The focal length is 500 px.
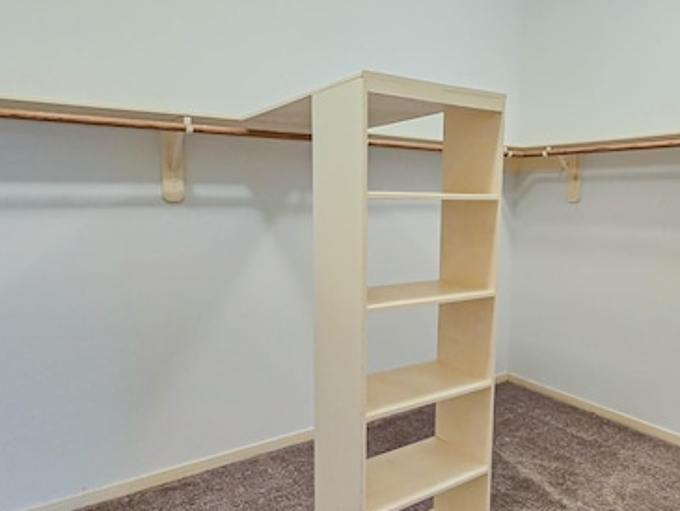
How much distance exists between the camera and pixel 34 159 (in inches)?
74.4

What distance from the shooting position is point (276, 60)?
2.31m

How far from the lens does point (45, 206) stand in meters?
1.92

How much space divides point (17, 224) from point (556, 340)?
286 cm

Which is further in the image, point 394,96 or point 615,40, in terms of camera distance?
point 615,40

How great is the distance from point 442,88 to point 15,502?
7.09ft

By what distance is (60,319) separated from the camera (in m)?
1.97

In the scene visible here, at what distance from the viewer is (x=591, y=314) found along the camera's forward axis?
2.84m

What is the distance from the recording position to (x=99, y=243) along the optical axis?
2.02m

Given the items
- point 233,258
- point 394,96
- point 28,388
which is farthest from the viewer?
point 233,258

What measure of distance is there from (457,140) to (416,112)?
175 millimetres

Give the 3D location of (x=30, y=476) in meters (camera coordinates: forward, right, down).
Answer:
(1.96, -1.20, 0.86)

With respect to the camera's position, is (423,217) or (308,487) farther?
(423,217)

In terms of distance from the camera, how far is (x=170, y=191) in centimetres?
211

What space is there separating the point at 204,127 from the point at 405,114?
2.54 feet

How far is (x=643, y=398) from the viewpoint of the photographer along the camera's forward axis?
2.60 m

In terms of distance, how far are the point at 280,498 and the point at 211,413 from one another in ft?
1.66

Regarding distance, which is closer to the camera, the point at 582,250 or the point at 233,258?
the point at 233,258

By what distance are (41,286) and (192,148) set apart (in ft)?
2.62

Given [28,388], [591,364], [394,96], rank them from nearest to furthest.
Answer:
[394,96] < [28,388] < [591,364]

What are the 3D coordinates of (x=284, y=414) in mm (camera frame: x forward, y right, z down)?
(2502, -277, 809)

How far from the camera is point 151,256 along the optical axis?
6.97 feet

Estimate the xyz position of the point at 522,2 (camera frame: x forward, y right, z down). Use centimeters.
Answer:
(313, 116, -158)
